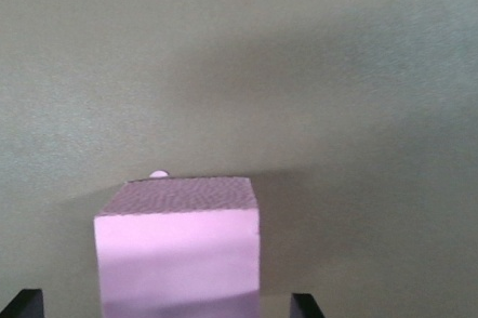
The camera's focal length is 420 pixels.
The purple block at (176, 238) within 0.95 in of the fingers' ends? no
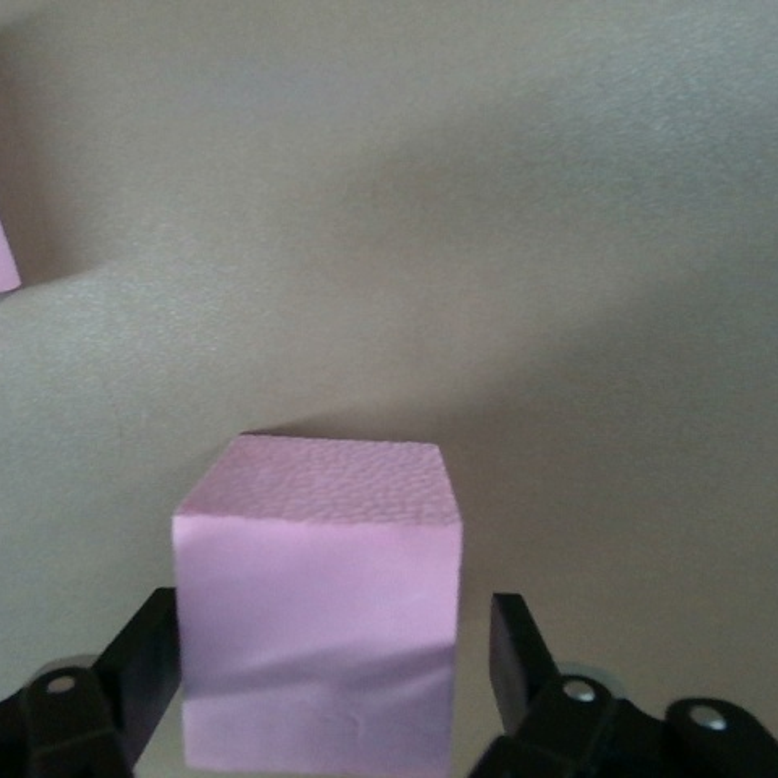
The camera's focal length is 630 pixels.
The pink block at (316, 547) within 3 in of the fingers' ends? yes
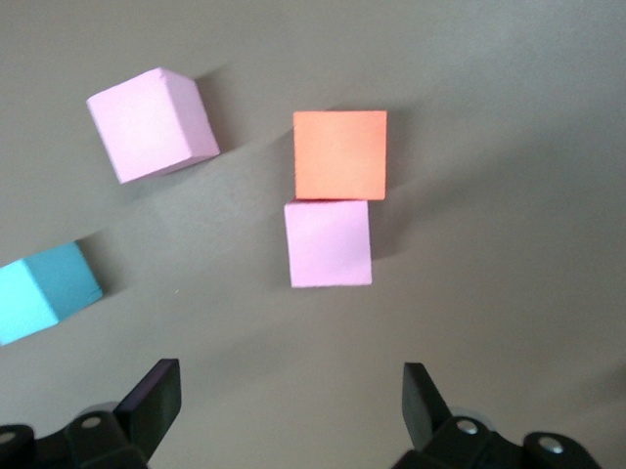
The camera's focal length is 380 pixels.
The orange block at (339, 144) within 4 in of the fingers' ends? no
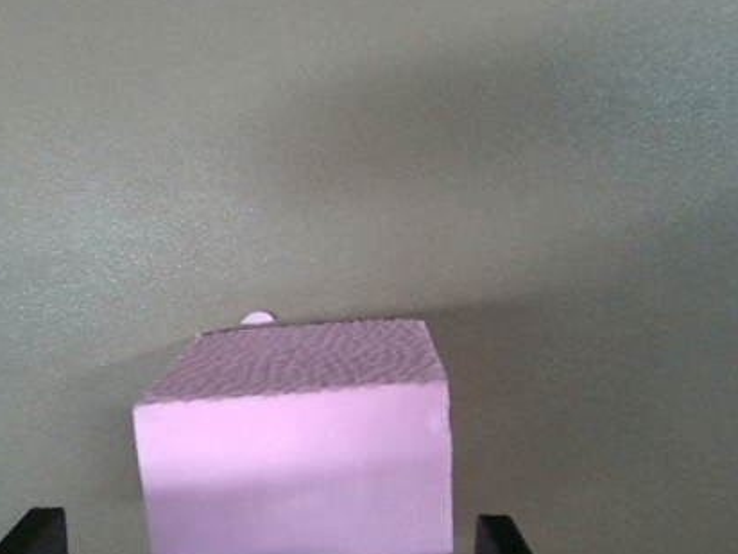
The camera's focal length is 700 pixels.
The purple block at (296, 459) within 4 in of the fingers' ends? yes
